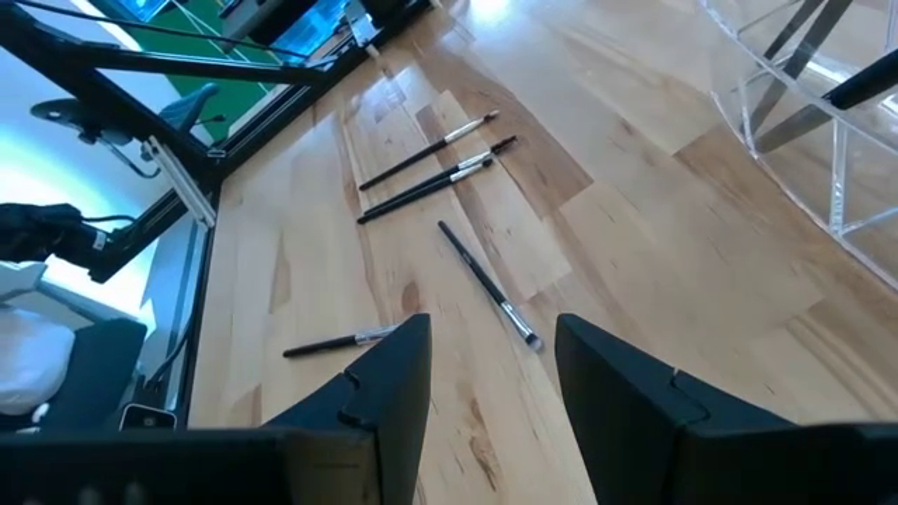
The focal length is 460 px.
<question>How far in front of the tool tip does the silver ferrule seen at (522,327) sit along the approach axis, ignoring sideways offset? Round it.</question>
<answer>6 inches.</answer>
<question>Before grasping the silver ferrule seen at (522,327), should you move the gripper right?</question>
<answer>Yes.</answer>
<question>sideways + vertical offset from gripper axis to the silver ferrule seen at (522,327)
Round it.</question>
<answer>1 inch to the right; 3 inches down.</answer>
